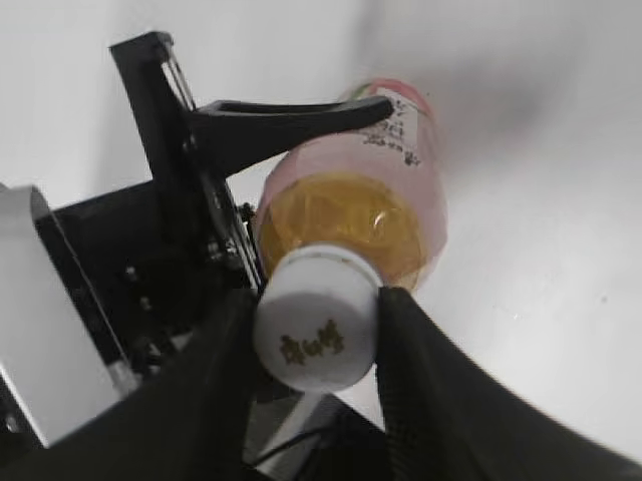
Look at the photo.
What's the camera's distance to the white cap?
a. 66 millimeters b. 115 millimeters
Answer: b
